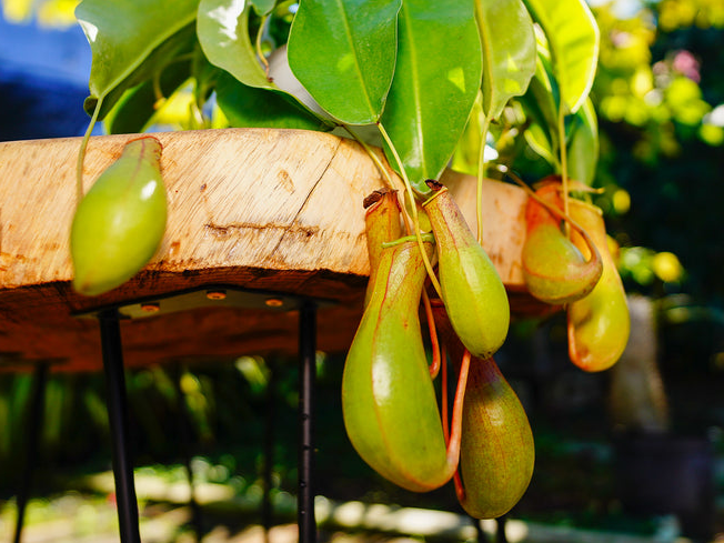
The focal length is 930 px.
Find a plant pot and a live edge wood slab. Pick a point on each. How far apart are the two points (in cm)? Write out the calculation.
Plant pot: pixel (667, 479), depth ≈ 168.4 cm
Live edge wood slab: pixel (14, 257), depth ≈ 44.5 cm
Offset across the image ≈ 78.0 cm
Depth offset = 168.4 − 44.5 = 123.9 cm
Total distance = √(offset across the image² + depth offset²) = √(78.0² + 123.9²) = 146.4 cm
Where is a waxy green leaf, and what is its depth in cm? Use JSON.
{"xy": [429, 53], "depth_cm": 50.0}
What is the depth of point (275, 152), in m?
0.459
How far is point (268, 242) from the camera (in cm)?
45.1
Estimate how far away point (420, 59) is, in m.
0.499
